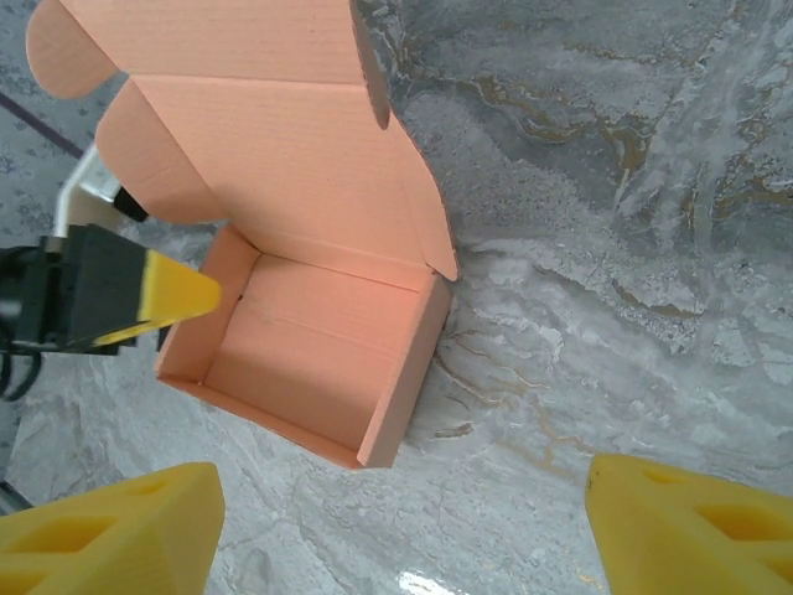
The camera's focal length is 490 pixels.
Q1. how far r the fingers from the paper box located at [252, 118]
Report lengths in inches.
A1. About 6.7 inches.

